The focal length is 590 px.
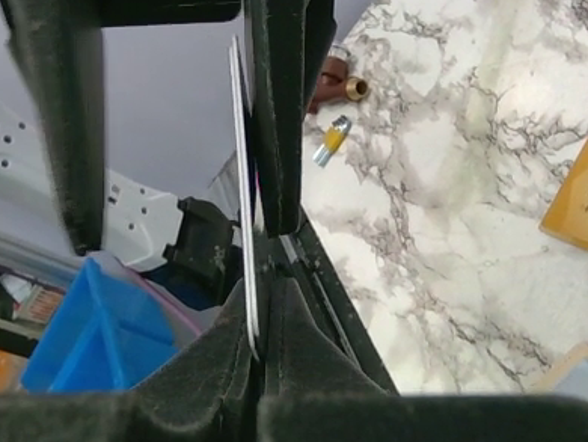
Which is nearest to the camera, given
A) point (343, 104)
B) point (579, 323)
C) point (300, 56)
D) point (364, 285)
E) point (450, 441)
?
point (450, 441)

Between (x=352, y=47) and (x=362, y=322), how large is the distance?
36.4cm

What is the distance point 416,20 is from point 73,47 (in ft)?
1.925

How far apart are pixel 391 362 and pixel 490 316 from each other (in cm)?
9.2

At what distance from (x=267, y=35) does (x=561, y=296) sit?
33.0cm

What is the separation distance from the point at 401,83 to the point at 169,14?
479 mm

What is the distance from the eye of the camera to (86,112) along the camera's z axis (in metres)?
0.100

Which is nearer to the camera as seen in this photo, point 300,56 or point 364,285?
point 300,56

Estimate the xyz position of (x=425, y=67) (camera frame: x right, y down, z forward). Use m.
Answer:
(0.130, -0.152, 0.582)

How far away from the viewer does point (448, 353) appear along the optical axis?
0.422 meters

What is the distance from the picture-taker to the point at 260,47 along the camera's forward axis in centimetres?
10.2

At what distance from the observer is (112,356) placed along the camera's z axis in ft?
1.980

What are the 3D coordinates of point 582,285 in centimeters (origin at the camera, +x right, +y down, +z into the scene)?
(17.8, 4.0, 36.3)

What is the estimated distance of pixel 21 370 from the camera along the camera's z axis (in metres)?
0.860

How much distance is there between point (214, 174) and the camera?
86.9 centimetres

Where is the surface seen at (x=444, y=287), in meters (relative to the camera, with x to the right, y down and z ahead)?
(0.114, 0.050, 0.450)

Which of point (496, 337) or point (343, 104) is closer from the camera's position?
point (496, 337)

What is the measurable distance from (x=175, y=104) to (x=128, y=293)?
0.258 meters

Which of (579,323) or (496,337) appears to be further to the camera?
(496,337)

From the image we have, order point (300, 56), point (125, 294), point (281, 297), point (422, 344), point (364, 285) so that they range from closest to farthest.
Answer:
point (300, 56) → point (281, 297) → point (422, 344) → point (364, 285) → point (125, 294)

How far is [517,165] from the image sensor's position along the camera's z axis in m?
0.441

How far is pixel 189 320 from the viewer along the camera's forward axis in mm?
740

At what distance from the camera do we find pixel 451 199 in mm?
480
